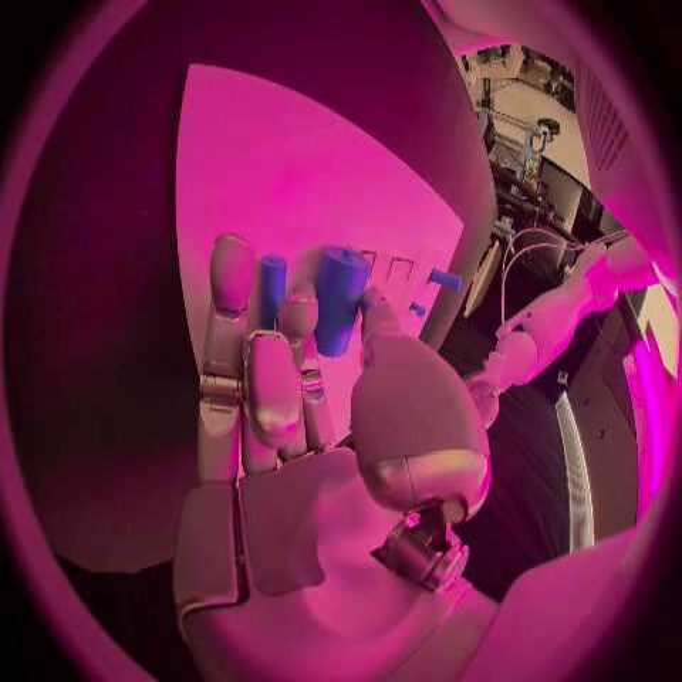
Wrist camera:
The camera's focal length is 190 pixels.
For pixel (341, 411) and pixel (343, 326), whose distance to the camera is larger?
Pixel (341, 411)
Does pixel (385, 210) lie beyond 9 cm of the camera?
Yes
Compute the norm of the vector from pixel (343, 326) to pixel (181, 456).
17 cm
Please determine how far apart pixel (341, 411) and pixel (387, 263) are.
19 cm
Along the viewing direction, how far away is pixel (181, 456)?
12 cm
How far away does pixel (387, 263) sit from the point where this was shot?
15 cm
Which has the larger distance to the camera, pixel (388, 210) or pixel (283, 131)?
Pixel (388, 210)
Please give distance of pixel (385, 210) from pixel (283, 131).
10 cm
